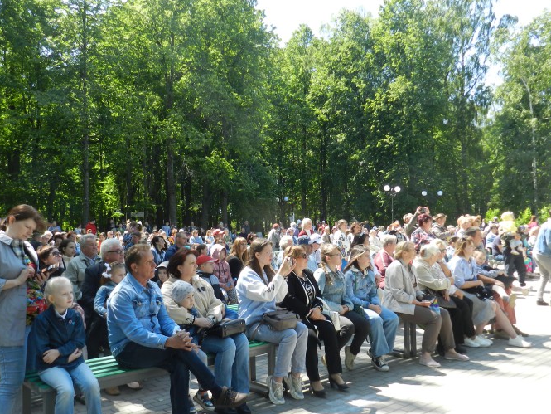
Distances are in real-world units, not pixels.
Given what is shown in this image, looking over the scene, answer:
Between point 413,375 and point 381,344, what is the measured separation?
0.49m

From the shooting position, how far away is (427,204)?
3761 cm

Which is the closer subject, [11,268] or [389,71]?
[11,268]

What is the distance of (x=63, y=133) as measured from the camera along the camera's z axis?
27.1 m

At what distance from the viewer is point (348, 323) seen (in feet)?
20.2

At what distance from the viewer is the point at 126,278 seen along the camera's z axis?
15.5ft

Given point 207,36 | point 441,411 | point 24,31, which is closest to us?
point 441,411

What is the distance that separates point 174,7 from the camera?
2844cm

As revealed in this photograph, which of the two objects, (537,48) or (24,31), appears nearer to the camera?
(24,31)

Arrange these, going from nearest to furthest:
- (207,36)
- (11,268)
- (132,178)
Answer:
(11,268), (207,36), (132,178)

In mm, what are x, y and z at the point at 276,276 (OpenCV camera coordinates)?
(7, 706, 5473)

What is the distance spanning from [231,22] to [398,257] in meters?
26.6

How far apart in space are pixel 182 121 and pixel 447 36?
2046 cm

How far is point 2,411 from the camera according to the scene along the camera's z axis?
153 inches

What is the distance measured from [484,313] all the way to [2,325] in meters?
6.41

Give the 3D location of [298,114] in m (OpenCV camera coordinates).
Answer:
(1.72, -6.84, 40.45)

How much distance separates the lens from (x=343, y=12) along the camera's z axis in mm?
41920

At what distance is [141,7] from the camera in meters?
28.2

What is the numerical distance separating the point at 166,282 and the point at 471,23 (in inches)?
1493

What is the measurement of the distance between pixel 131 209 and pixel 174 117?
699 centimetres

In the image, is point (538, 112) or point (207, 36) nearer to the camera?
point (207, 36)

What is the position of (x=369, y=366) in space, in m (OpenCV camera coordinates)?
(1.17, 1.97, 6.72)

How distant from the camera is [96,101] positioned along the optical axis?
26.6 meters
